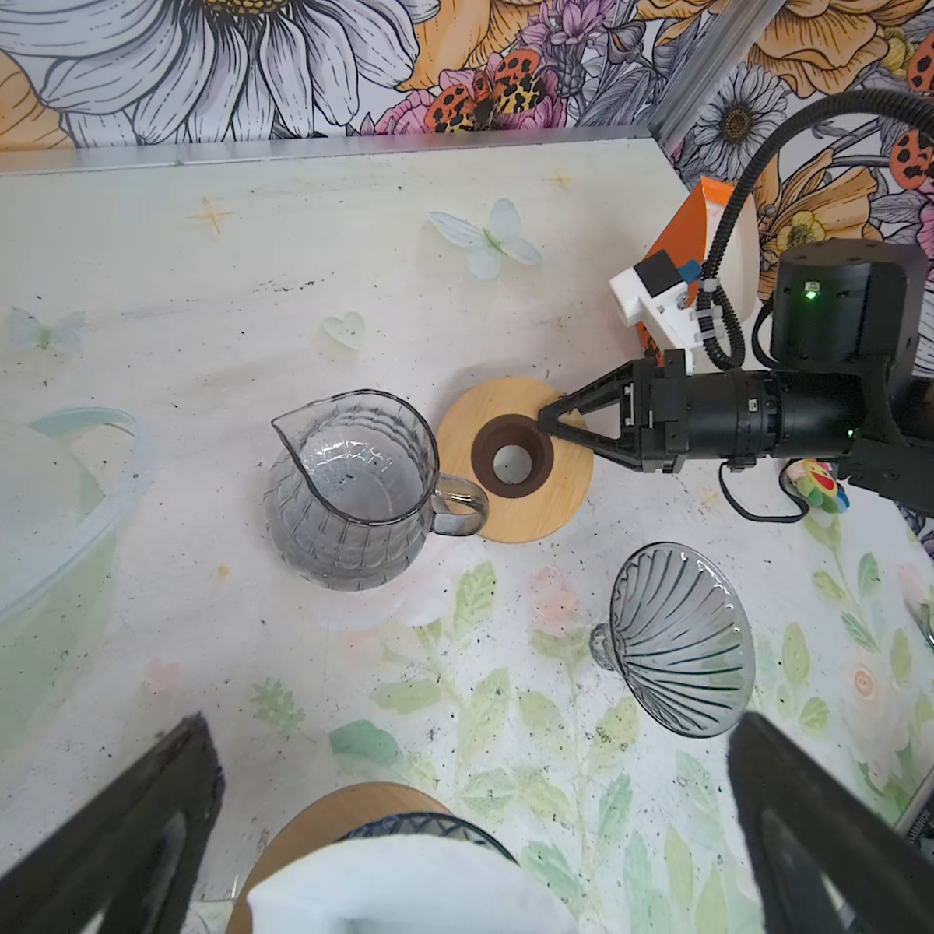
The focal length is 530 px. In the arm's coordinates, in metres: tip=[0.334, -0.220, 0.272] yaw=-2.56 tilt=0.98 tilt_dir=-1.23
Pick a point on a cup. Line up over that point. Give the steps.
Cup: pixel (442, 826)
Going straight down, the gripper lands at: (324, 744)
Offset right in the image ~ 0.015 m
Offset up in the image ~ -0.018 m
Image right, in the arm's axes = (cos(yaw), sin(yaw)) = (cos(-2.56), sin(-2.56)) = (-0.836, -0.549)
Image up, in the arm's axes = (-sin(yaw), cos(yaw)) = (0.549, -0.836)
Move = offset right * image right + offset up * image up = 0.015 * (-0.836, -0.549) + (-0.018) * (0.549, -0.836) = (-0.022, 0.007) m
Goal = tip + move = (0.334, -0.220) + (-0.022, 0.007) = (0.312, -0.213) m
Length of the move = sqrt((-0.022)**2 + 0.007**2) = 0.023 m
Lined up already (within 0.02 m)? 0.023 >= 0.02, so no
